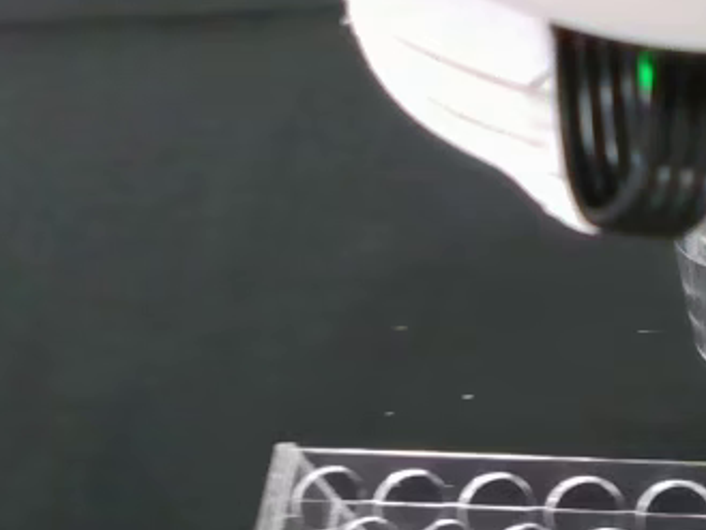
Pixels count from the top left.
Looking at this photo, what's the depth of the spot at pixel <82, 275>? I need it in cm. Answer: 52.4cm
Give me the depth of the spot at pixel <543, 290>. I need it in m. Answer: 0.456m
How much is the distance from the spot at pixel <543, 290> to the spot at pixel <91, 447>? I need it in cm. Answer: 17.1cm
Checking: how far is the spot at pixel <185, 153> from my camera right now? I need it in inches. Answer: 21.4in
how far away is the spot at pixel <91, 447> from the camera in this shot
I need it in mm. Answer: 478mm
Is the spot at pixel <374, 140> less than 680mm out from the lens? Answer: yes
